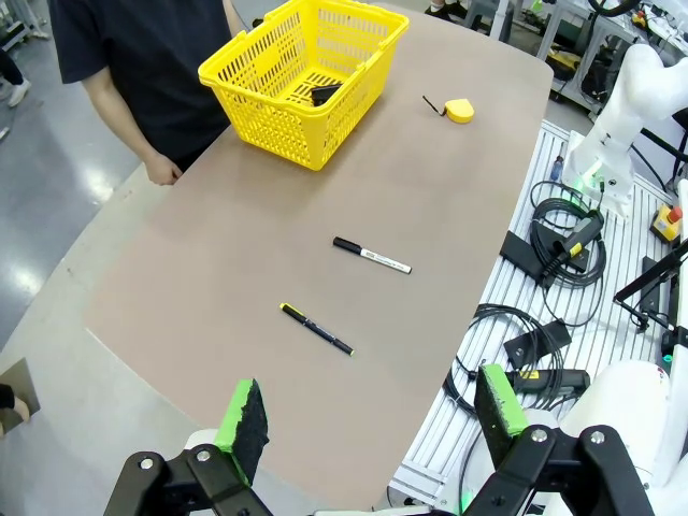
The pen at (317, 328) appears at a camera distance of 583 mm.
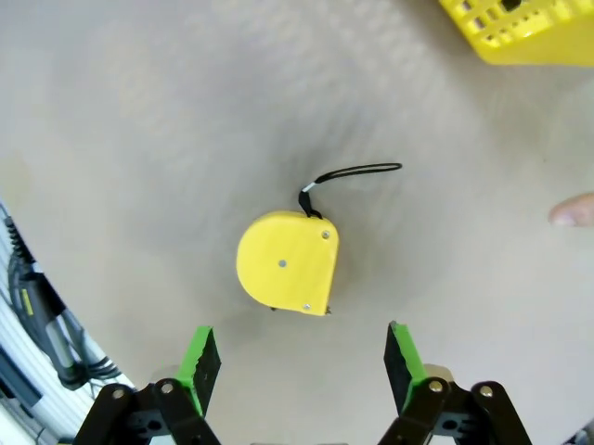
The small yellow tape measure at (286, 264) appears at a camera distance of 193 mm.
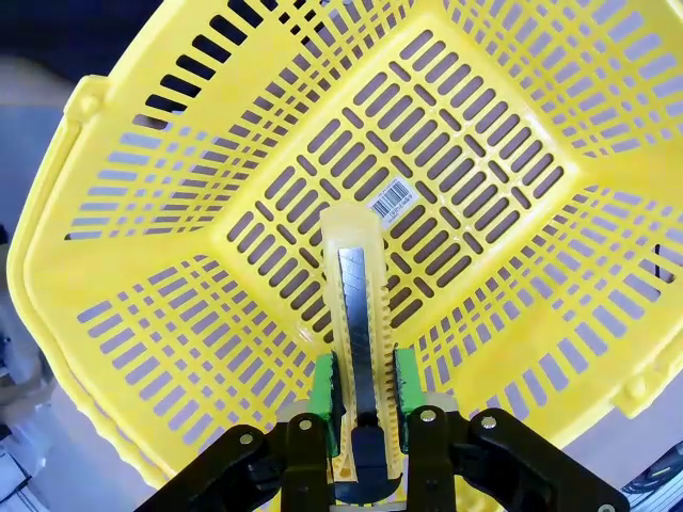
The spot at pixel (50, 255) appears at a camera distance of 179 mm.
